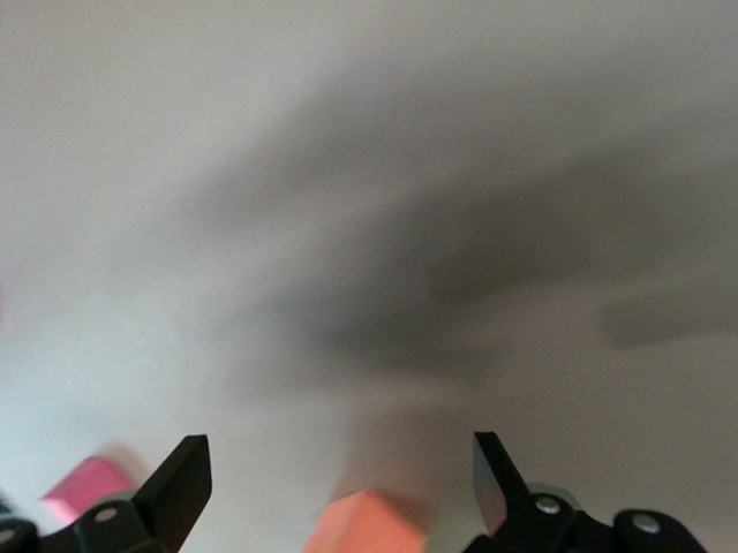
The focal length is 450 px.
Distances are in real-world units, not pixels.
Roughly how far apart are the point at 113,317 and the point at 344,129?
273 millimetres

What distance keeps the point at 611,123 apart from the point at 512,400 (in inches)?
5.39

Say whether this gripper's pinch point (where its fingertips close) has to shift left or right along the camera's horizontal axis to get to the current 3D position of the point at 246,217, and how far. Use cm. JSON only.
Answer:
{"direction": "left", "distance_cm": 5.7}

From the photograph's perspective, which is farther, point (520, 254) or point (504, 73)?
point (520, 254)

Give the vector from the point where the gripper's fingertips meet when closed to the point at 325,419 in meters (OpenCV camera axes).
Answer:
(-0.020, 0.036, 0.138)

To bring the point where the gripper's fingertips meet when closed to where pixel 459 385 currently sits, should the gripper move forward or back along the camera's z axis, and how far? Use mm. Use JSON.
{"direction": "forward", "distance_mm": 71}

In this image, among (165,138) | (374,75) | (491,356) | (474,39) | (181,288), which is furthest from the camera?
(181,288)

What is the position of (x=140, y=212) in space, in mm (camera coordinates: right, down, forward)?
(-145, -41, 277)

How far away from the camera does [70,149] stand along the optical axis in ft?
0.903

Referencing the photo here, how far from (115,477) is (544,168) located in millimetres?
600

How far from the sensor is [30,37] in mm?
242

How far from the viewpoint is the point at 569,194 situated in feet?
0.544

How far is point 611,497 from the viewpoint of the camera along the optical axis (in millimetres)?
228

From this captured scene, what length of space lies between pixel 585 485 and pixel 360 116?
21.6cm

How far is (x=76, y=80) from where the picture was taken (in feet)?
0.799

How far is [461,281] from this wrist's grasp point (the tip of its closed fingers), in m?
0.087

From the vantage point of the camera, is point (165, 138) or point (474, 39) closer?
point (474, 39)

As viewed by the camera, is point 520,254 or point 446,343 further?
point 446,343

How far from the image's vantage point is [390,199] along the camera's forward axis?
199 millimetres

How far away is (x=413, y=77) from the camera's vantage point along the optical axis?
0.169m

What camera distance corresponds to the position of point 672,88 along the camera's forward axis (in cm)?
13.8

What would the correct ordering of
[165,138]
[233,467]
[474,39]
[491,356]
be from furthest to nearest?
[233,467] → [165,138] → [491,356] → [474,39]

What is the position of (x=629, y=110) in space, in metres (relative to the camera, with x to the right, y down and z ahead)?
(0.085, -0.055, 0.145)

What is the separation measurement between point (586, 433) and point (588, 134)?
14.3 centimetres

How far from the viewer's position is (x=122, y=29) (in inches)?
8.41

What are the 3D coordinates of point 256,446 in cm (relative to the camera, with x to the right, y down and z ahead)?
(-9.3, 13.6, 36.0)
